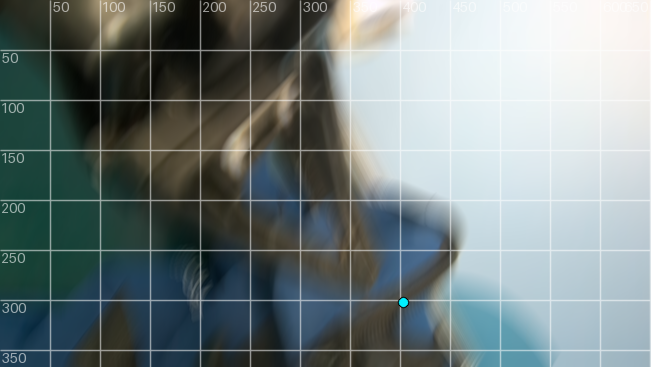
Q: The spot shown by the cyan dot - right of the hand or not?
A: Yes
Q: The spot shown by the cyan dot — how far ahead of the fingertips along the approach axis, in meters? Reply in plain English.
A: It's 0.019 meters.
